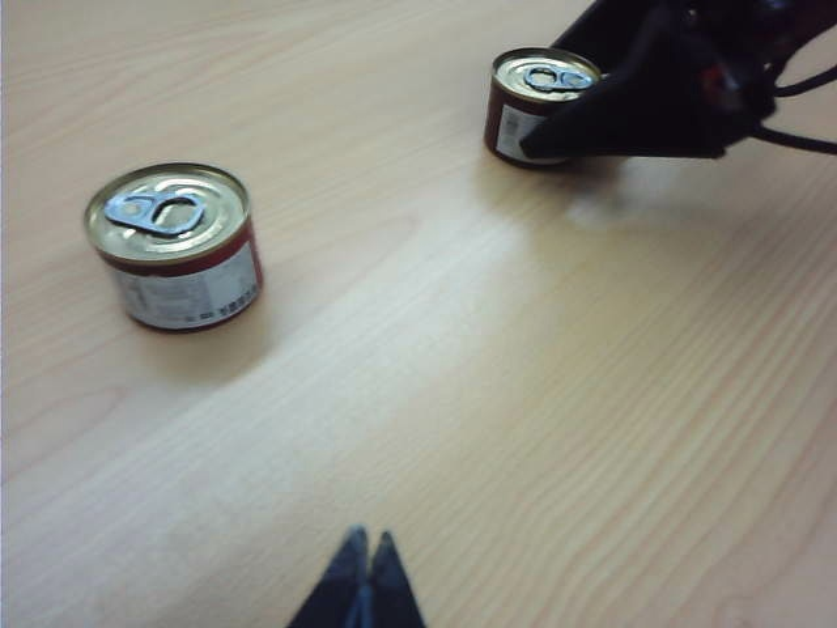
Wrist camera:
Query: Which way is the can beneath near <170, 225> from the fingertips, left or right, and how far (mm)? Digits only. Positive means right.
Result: -80
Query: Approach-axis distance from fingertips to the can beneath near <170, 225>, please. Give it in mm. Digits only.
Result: 126
